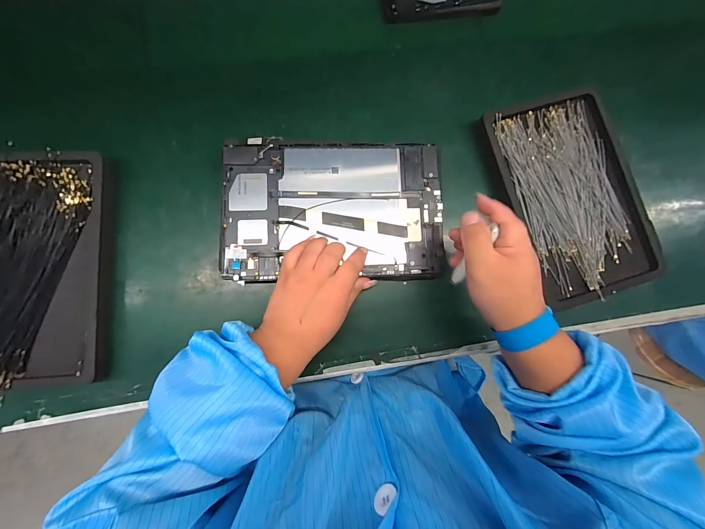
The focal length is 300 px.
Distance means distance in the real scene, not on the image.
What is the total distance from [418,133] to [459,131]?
51 mm

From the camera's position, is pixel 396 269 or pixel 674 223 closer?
pixel 396 269

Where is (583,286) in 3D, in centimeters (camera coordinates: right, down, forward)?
(27.3, 2.6, 34.9)

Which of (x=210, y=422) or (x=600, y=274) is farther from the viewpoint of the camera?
(x=600, y=274)

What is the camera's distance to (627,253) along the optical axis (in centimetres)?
36.2

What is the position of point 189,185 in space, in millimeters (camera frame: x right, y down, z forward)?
(-191, -93, 349)

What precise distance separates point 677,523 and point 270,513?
26.0cm

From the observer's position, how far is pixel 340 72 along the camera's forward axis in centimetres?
37.3

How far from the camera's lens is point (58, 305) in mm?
319

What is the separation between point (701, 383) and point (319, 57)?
0.991 m

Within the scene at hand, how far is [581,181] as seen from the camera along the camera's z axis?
14.31 inches

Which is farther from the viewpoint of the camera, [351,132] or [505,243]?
[351,132]

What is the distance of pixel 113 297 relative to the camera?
333mm

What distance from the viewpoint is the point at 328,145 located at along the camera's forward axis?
0.338 metres

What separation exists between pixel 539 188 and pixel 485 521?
0.339 m

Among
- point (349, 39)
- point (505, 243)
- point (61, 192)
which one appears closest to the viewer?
point (505, 243)

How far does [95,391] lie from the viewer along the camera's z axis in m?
0.323

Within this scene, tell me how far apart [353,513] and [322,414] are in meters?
0.102

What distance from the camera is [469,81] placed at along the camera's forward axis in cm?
38.2

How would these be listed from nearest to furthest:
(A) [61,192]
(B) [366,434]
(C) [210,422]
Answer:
(C) [210,422] < (B) [366,434] < (A) [61,192]

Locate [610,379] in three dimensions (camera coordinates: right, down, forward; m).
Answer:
(0.199, 0.089, 0.229)

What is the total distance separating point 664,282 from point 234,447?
51.9 cm

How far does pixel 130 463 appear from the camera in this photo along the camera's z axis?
200mm
